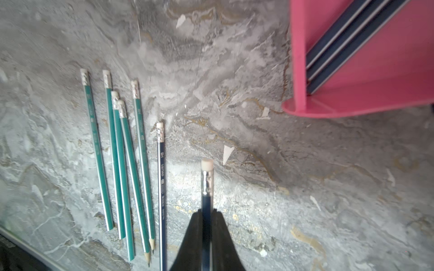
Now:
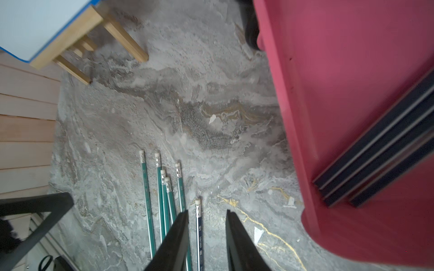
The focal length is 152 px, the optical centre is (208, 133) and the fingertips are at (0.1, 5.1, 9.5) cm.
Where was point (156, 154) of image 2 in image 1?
[105, 72]
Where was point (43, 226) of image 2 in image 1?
out of view
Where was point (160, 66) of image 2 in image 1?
out of view
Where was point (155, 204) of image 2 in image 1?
[106, 137]
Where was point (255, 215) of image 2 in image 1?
[226, 132]
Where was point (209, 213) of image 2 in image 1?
[173, 138]
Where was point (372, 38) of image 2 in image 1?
out of view
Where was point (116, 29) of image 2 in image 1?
out of view
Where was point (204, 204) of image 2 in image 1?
[167, 128]
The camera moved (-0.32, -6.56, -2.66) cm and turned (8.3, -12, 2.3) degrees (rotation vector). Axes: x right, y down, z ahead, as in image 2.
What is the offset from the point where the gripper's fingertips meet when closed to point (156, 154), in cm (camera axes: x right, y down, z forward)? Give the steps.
In image 1: (105, 72)
Lens distortion: small, but non-square pixels can throw off triangulation
Depth ≈ 23.4 cm
Right of the camera ≈ -8.0 cm
Down from the camera ≈ 3.0 cm
Offset = (right, down, depth) - fingertips = (-8.0, 3.0, 23.4) - (0.1, 5.1, 9.5) = (-8.1, -2.1, 13.9) cm
Between the fingers? no
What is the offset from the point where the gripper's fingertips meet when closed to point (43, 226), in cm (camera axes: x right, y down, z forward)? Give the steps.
In image 1: out of view, so can't triangulate
Depth ≈ 14.0 cm
Right of the camera ≈ -15.2 cm
Down from the camera ≈ 8.0 cm
Offset = (right, down, depth) - fingertips = (-15.2, 8.0, 14.0) - (0.1, 5.1, 9.5) = (-15.3, 2.9, 4.5) cm
Between the fingers? no
